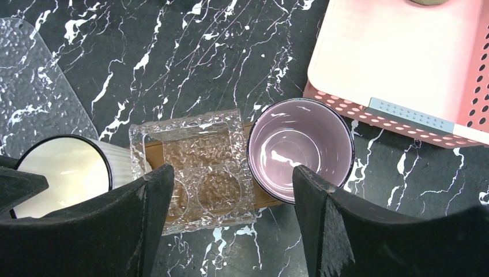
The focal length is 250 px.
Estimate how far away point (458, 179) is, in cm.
30.2
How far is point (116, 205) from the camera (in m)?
0.083
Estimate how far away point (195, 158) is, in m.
0.242
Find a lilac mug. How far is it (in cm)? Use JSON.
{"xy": [299, 133], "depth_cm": 27.8}
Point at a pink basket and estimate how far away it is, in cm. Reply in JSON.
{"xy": [398, 72], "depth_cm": 32.6}
